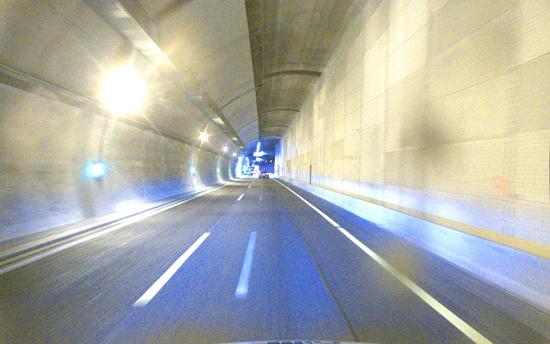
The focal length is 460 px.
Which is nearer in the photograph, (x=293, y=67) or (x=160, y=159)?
(x=160, y=159)

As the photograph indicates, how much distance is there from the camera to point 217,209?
17.7m

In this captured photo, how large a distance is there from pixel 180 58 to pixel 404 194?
9661mm

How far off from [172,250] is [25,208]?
378cm

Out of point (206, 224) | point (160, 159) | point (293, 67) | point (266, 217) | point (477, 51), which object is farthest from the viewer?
point (293, 67)

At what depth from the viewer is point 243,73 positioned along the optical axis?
27.1 meters

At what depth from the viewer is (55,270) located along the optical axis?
6996mm

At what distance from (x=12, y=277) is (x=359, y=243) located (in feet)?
20.6

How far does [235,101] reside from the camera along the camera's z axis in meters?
35.1

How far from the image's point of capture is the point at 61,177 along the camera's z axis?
12258mm

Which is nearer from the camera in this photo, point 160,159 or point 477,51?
point 477,51

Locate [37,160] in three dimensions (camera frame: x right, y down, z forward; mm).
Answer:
(-5751, -186, 11007)

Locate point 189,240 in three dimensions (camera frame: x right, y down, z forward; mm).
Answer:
(-1960, 1468, 10024)

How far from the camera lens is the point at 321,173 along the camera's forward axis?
33006 mm

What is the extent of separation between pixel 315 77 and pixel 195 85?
15.1 meters

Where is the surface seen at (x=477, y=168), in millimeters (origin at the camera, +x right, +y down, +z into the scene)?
(3765, -17, 8792)

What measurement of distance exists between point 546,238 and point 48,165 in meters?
10.8

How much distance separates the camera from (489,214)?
27.1ft

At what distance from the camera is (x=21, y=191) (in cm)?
1010

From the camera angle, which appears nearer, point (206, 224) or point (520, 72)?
point (520, 72)

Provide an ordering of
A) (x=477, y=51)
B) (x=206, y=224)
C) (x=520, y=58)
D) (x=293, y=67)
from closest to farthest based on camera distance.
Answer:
(x=520, y=58) < (x=477, y=51) < (x=206, y=224) < (x=293, y=67)

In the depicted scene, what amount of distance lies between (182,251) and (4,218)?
3776mm

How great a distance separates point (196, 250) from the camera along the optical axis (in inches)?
343
